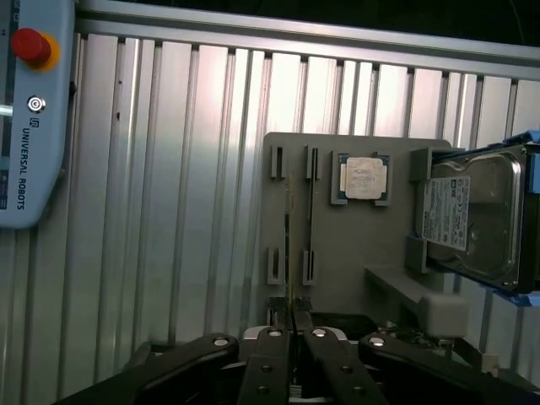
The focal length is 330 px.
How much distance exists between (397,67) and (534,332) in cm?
34.4

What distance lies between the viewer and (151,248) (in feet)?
1.195

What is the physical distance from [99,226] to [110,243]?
22 millimetres

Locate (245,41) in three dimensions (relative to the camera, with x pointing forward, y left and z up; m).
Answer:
(0.363, 0.025, 0.181)

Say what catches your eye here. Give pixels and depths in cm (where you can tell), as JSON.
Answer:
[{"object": "ram", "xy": [290, 287]}, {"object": "teach pendant", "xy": [29, 110], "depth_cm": 31.8}, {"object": "hard drive", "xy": [472, 214], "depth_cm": 26.3}, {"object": "tray", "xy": [337, 252], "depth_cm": 36.4}, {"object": "square silver processor chip", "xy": [364, 179], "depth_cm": 35.0}]

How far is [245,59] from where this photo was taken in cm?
36.4

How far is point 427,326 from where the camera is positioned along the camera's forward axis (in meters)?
0.233

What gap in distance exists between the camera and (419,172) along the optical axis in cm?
34.4

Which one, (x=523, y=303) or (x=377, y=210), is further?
(x=377, y=210)

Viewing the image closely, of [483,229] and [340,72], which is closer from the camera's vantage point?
[483,229]

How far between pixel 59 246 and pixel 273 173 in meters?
0.247

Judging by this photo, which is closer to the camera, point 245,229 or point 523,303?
point 523,303

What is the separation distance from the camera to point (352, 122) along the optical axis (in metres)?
0.369

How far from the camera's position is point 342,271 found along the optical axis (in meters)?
0.365

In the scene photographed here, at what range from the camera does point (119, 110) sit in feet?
1.194

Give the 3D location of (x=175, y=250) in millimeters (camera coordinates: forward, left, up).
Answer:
(365, 102, -48)

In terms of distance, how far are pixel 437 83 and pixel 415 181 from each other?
0.116 metres

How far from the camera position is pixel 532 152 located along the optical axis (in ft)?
0.708
